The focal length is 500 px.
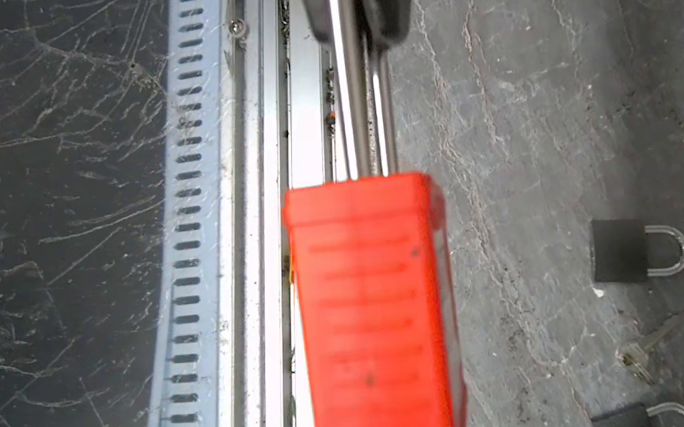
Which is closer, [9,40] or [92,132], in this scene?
[92,132]

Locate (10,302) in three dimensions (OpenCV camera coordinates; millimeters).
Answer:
(-210, 56, 380)

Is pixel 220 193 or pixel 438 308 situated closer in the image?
pixel 438 308

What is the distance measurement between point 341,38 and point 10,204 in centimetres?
38.5

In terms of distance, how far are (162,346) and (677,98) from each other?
0.338 m

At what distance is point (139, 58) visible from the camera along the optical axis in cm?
38.5

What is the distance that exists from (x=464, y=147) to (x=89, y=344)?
26.1cm

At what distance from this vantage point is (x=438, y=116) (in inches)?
12.02

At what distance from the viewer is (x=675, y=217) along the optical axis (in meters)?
0.245

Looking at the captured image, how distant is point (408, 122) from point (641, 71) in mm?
142

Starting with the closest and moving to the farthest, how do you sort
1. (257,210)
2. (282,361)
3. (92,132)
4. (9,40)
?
1. (282,361)
2. (257,210)
3. (92,132)
4. (9,40)

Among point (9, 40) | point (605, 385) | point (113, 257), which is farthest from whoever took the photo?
point (9, 40)

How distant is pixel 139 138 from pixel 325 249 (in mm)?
331

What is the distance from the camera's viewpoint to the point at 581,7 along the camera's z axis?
0.941 feet

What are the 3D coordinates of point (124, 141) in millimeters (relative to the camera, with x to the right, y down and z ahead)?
(-139, -44, 375)

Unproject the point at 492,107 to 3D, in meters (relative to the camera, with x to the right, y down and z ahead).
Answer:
(0.092, -0.060, 0.294)

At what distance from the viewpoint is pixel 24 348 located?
369 millimetres

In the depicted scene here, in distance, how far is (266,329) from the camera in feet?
1.037

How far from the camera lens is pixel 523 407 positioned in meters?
0.256

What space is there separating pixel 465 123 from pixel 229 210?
15.6 cm

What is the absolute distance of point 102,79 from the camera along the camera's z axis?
0.392 meters

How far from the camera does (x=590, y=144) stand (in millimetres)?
269

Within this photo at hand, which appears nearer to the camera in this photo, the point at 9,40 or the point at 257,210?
the point at 257,210
